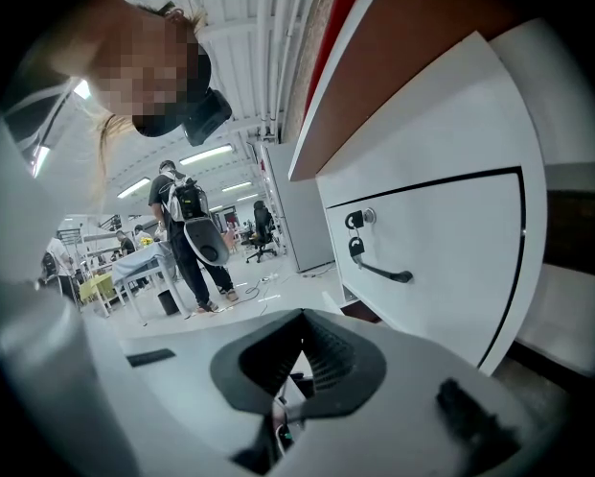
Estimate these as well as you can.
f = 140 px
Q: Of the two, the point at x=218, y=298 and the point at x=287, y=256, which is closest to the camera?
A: the point at x=218, y=298
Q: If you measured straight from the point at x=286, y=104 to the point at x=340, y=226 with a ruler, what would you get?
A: 9.2 feet
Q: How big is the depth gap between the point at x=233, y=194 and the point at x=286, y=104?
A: 6.4 feet
